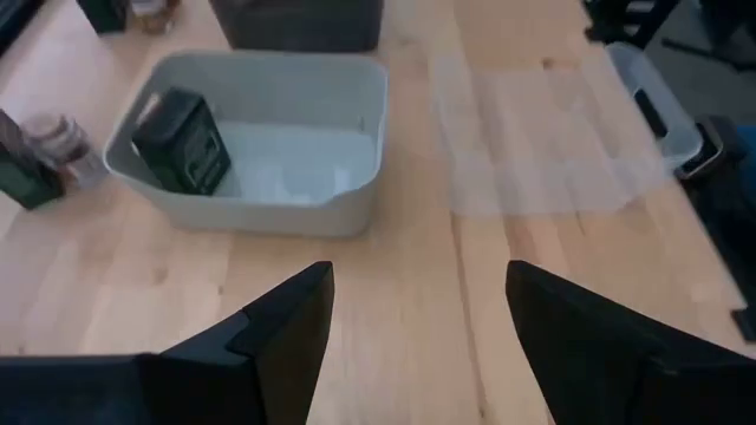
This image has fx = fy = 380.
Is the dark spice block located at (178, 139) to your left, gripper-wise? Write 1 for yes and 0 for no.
1
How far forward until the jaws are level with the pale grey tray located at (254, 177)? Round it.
Around 25 cm
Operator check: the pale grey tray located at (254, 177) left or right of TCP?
Left
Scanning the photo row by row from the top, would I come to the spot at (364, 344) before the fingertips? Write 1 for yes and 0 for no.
0
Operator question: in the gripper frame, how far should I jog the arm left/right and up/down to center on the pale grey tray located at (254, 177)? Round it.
Left by 13 cm, then down by 3 cm
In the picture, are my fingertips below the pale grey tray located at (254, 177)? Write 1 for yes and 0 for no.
1
